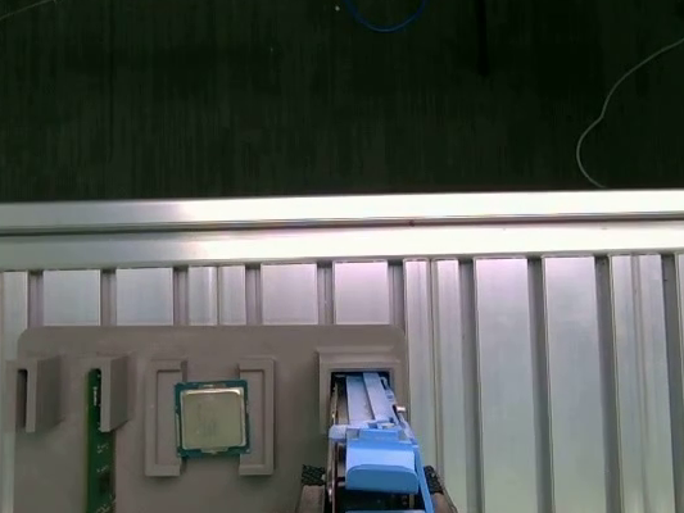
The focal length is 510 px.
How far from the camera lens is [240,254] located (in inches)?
11.01

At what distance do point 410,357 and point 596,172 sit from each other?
1.050 metres

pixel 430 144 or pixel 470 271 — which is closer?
pixel 470 271

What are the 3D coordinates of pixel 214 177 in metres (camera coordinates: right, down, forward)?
(-0.276, -0.171, 1.103)

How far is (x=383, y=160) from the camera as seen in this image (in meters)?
1.122

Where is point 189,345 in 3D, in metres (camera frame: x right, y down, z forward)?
(-0.081, 0.047, 0.267)

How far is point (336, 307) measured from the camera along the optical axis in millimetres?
279

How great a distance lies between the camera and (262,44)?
1.124 metres

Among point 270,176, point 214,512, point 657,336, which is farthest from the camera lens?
point 270,176

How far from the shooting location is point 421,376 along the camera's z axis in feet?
0.918

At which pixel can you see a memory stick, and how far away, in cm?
(95, 463), 24.3 cm

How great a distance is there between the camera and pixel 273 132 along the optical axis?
1.114m

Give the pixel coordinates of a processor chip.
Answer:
[213,416]

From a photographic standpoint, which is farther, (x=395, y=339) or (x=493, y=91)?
(x=493, y=91)

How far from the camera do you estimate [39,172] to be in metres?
1.091

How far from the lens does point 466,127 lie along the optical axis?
1.135 m

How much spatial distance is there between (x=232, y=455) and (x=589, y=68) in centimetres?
121.8

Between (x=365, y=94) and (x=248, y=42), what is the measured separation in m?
0.281

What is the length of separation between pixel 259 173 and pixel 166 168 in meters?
0.203

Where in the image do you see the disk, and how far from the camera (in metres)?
(381, 472), 0.120 metres
